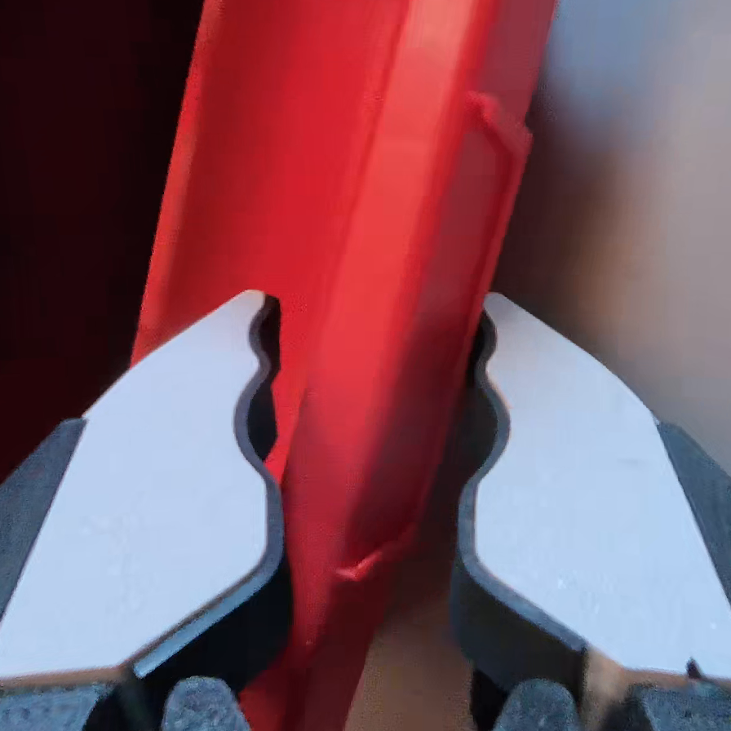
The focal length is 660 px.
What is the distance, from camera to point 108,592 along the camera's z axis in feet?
0.23

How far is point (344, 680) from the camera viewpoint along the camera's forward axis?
122 millimetres

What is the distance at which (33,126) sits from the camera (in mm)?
142

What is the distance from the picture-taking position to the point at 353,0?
0.15 m

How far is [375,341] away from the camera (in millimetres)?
99

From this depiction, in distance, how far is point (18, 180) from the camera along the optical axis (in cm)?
14.4

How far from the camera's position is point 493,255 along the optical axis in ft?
0.37

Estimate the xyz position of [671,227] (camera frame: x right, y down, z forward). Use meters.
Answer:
(0.061, -0.027, 0.128)

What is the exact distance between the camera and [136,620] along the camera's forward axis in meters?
0.07

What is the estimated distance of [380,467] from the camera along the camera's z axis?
106 mm
